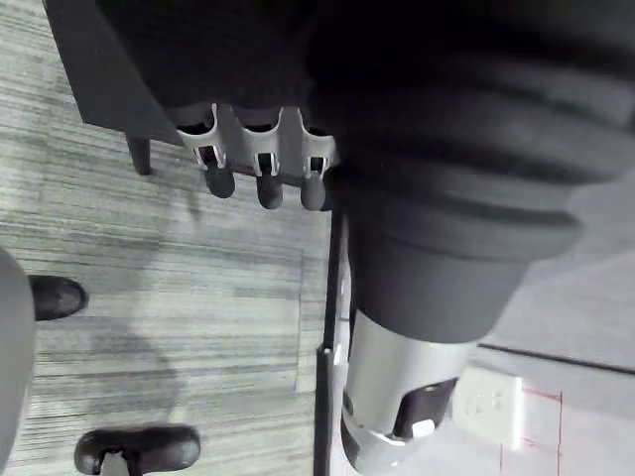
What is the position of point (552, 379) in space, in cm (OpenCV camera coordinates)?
(25.4, 14.8, 33.3)

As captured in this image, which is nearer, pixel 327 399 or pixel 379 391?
pixel 379 391

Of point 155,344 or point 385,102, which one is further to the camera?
point 155,344

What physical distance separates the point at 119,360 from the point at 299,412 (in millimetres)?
383

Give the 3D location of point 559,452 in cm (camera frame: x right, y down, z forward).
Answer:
(25.4, 22.3, 32.0)

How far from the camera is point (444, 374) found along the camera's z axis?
8.0cm

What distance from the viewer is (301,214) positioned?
2.327 feet

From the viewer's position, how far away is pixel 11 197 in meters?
0.46

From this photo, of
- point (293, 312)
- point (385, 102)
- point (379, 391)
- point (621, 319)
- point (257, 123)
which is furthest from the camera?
point (293, 312)

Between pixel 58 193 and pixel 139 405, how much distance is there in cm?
38.2

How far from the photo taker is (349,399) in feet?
0.32

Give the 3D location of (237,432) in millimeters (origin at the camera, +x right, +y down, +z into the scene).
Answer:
(-179, 376, 606)

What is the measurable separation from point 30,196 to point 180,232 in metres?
0.22

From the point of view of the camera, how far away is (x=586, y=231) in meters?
0.32

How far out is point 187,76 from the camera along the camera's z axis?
0.258 ft

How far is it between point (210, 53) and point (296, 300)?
646 millimetres

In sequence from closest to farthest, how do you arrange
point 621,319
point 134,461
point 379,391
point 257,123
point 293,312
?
1. point 379,391
2. point 257,123
3. point 621,319
4. point 134,461
5. point 293,312

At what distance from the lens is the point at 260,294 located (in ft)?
2.12

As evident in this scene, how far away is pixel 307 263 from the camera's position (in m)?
0.71

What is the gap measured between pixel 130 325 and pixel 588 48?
634 millimetres

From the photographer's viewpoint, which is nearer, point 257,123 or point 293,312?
point 257,123

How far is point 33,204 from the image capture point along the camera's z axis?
46.9cm

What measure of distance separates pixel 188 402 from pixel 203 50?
0.64 metres
